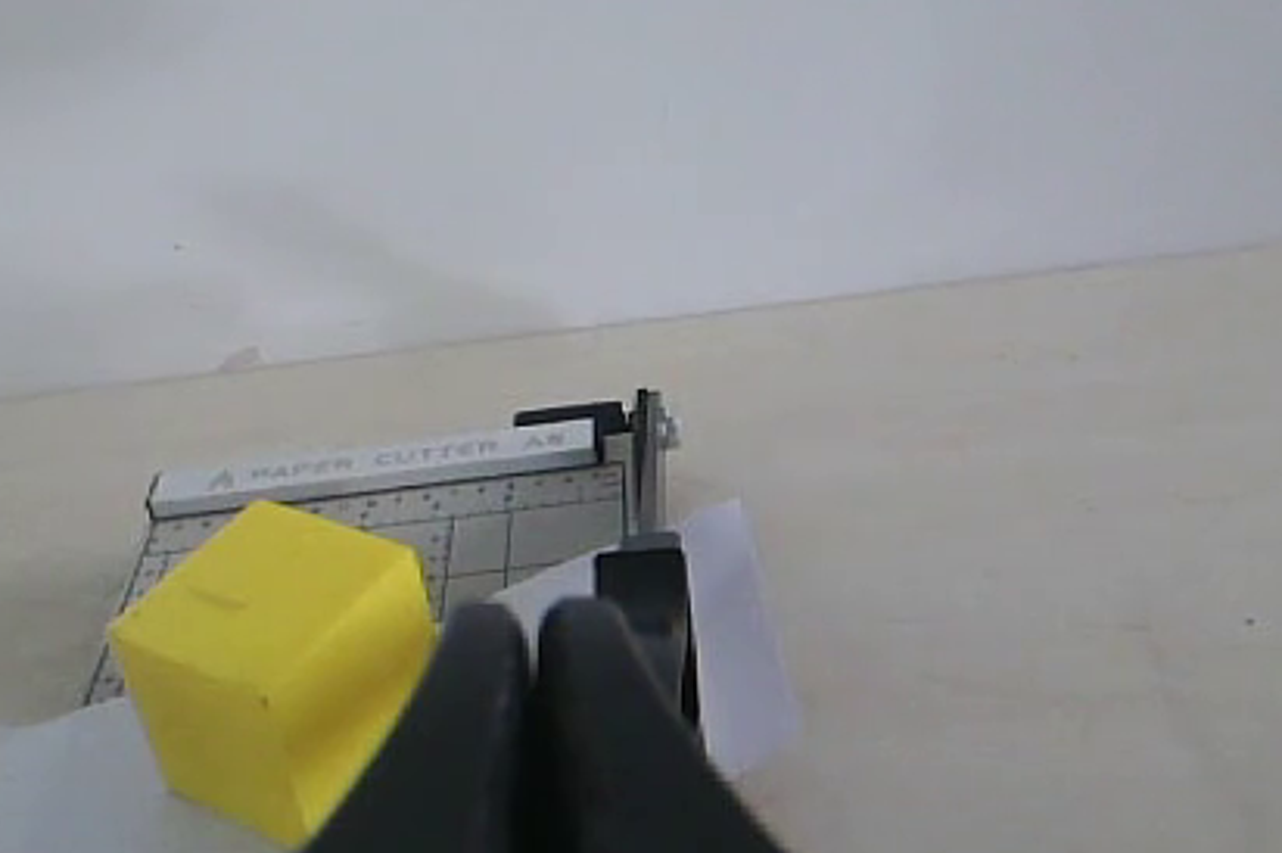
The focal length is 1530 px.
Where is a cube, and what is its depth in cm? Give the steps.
Pixel: (275, 658)
Opposite edges: (196, 798), (325, 522)
Size in pixels = sqrt((325 - 196)^2 + (798 - 522)^2) = 305 px
True size: about 8.3 cm
Distance = focal length * true size / size in pixels = 1530 * 8.3 / 305 = 41.6 cm
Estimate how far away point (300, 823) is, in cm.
40.6
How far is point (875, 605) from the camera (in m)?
0.51
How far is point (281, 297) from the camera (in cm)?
69.9
